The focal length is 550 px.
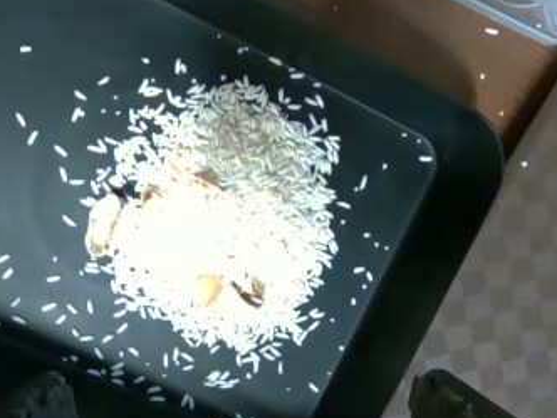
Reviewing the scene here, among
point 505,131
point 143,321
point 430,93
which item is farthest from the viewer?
point 505,131

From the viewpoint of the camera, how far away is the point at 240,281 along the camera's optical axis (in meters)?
0.249

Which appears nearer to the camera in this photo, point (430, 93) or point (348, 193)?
point (430, 93)

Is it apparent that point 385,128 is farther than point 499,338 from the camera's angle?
No

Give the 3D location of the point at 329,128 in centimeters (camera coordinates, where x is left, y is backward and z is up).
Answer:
(-2.3, -25.1, 3.7)

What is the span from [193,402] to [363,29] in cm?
19.0

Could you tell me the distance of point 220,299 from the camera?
0.249 m

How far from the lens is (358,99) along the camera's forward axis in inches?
9.84

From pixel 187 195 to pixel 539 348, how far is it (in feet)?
0.624

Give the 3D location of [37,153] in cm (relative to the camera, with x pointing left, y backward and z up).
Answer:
(10.6, -23.1, 2.4)

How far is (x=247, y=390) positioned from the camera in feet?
0.846

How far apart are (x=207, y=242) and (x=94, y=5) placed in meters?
0.114

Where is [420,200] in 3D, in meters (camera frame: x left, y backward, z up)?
(-0.066, -0.262, 0.004)

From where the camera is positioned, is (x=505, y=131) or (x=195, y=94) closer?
(x=195, y=94)

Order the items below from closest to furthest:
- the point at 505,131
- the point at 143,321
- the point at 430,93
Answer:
the point at 430,93 → the point at 143,321 → the point at 505,131

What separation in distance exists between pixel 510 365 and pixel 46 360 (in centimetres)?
22.4

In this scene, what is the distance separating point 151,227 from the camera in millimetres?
240

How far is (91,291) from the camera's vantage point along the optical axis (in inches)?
9.48

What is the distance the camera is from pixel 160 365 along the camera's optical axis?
0.250 meters

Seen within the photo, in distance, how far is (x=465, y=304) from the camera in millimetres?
271

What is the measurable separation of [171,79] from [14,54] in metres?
0.068

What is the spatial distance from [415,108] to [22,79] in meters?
0.170

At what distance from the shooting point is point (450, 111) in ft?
0.748
